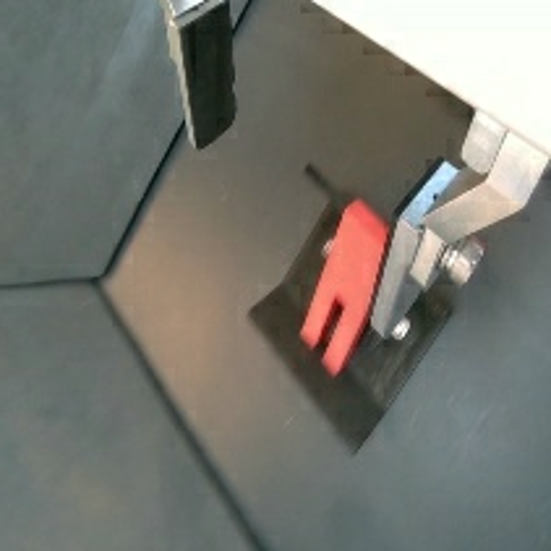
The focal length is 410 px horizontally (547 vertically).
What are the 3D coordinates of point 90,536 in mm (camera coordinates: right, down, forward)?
(-158, 167, 340)

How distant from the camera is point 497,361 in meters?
0.297

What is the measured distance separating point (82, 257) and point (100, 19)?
184mm

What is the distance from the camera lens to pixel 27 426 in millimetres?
376

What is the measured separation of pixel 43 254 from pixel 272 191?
0.259 meters

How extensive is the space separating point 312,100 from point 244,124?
7.0 centimetres

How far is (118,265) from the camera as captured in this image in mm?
453

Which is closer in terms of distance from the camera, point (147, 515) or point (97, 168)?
point (147, 515)

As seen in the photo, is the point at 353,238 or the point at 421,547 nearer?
the point at 353,238

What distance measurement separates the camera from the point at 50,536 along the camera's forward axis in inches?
13.24

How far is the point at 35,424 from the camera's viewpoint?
37.7 centimetres

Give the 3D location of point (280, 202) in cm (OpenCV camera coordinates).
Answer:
(0.5, -5.0, 37.7)

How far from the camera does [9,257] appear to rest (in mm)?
433

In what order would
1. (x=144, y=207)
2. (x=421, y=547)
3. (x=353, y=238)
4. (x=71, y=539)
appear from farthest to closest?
1. (x=144, y=207)
2. (x=71, y=539)
3. (x=421, y=547)
4. (x=353, y=238)

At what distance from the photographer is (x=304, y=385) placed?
0.318m

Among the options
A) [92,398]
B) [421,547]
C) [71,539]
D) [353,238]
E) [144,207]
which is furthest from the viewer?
[144,207]

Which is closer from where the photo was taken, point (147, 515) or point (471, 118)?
point (471, 118)

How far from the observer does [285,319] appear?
13.56 inches

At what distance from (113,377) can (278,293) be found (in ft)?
0.617

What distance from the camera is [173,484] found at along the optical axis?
370 millimetres

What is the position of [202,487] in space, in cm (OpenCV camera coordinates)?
(-6.7, 14.7, 37.2)

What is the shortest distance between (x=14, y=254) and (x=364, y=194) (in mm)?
368

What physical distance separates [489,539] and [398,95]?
26.6 cm
